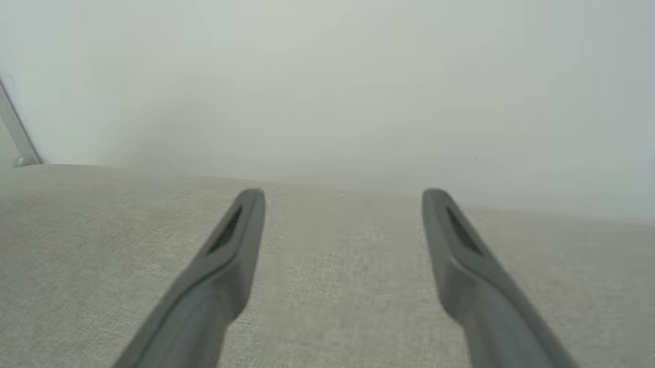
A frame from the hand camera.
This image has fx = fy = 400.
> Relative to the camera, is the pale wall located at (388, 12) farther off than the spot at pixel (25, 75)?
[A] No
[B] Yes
[A]
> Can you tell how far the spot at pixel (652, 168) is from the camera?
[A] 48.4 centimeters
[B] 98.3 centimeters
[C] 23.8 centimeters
[A]
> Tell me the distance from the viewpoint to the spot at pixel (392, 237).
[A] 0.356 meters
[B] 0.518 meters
[A]
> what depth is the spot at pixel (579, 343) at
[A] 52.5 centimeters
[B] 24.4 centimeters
[B]
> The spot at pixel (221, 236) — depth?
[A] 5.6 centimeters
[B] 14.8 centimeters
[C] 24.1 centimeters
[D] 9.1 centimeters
[D]
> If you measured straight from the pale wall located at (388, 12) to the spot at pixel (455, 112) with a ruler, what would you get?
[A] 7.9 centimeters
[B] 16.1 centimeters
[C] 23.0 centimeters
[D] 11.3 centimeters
[B]
